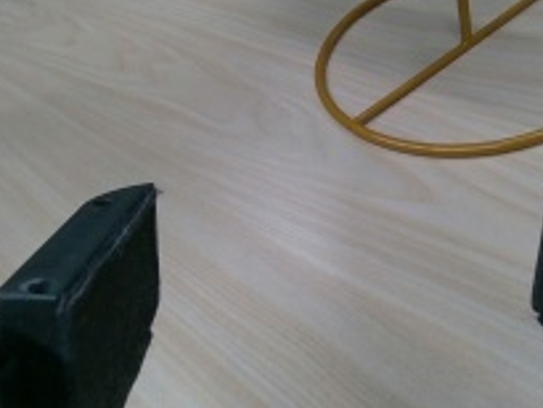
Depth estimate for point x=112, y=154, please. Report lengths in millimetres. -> 323
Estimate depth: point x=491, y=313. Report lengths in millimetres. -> 195
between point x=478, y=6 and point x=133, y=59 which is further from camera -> point x=133, y=59
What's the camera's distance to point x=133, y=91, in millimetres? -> 362
